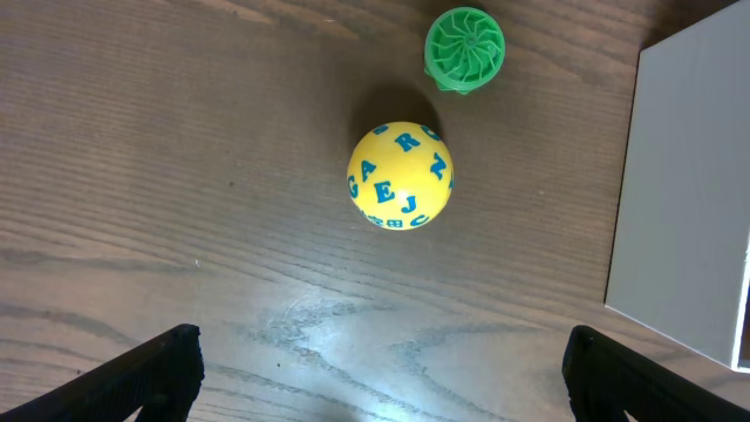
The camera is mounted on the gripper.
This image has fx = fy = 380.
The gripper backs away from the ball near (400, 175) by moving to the left.
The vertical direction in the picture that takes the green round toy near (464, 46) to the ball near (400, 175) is down.
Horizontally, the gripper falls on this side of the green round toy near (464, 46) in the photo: left
